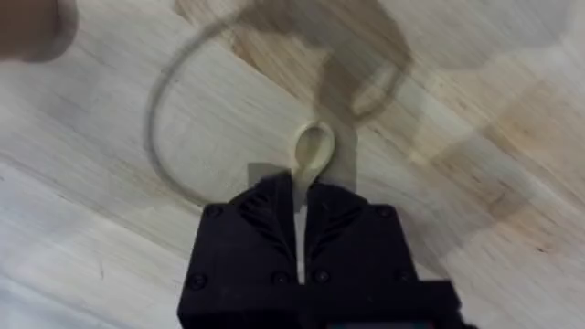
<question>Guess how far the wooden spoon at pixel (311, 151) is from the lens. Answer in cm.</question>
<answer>20.0 cm</answer>
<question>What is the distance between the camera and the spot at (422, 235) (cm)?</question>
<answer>22.6 cm</answer>
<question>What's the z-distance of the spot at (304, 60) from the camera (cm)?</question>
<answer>18.0 cm</answer>
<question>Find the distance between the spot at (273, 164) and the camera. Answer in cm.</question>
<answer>20.4 cm</answer>
